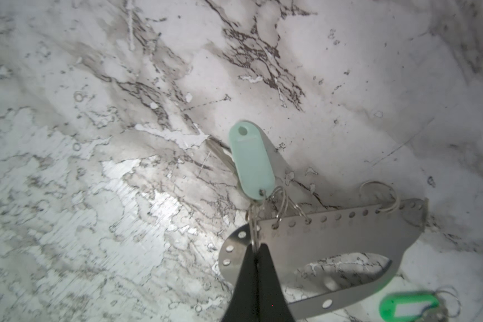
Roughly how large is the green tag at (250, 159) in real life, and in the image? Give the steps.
True span ≈ 5.1 cm
Endpoints: (239, 122), (263, 199)
Apparent span = √((263 − 239)² + (199 − 122)²) = 81 px
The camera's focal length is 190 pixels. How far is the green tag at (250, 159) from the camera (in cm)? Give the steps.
Depth = focal length × true span ÷ apparent span = 190 × 5.1 ÷ 81 = 12.0 cm
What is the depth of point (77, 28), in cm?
11.7
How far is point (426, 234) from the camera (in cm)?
14.4
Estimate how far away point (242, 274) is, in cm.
7.2
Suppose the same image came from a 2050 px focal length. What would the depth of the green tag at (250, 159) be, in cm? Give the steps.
Depth = focal length × true span ÷ apparent span = 2050 × 5.1 ÷ 81 = 129.1 cm
